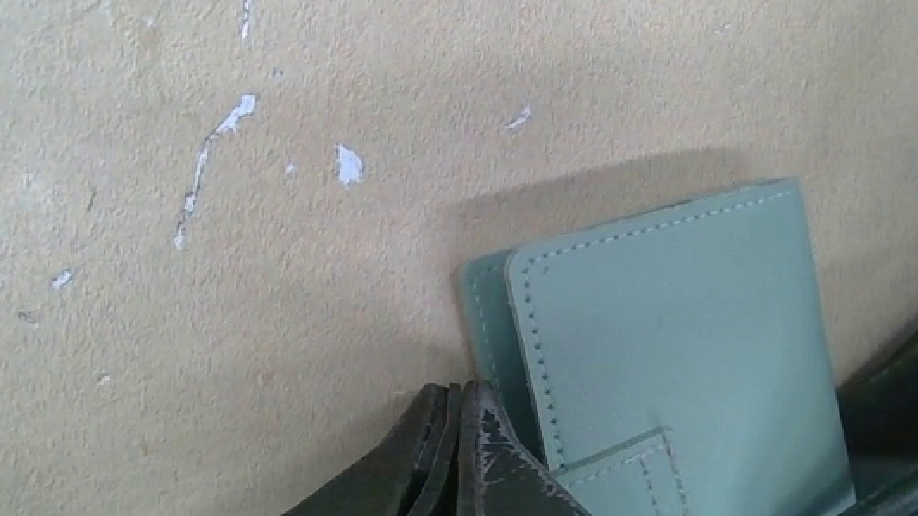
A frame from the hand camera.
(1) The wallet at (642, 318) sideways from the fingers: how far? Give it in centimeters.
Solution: right by 4
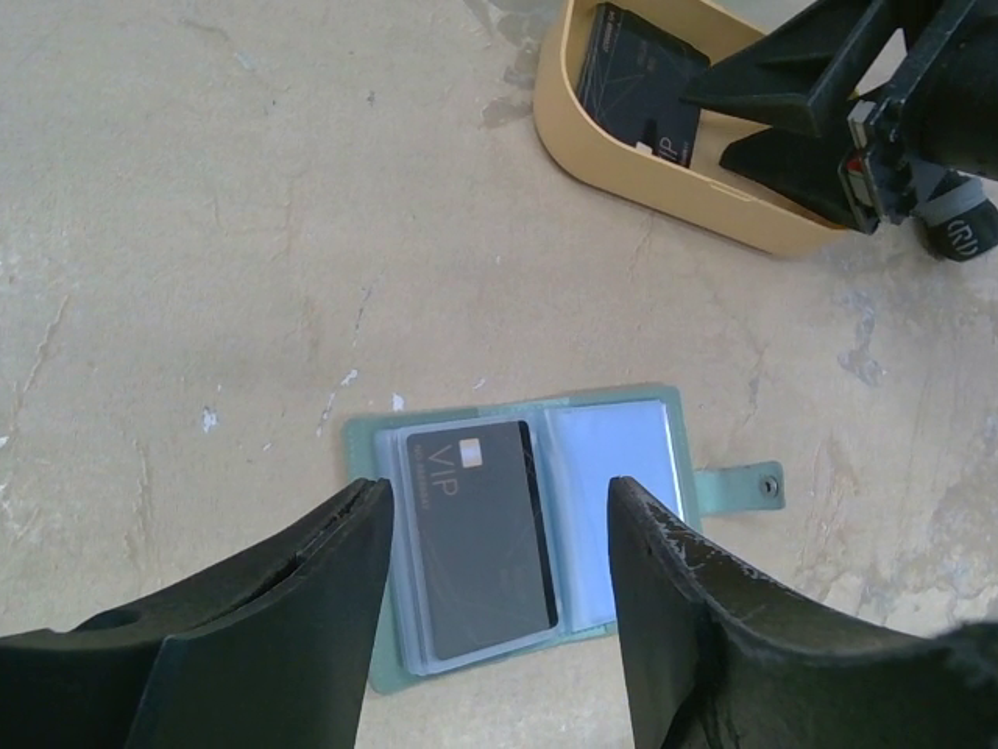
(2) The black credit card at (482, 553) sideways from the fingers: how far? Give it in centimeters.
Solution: left by 1
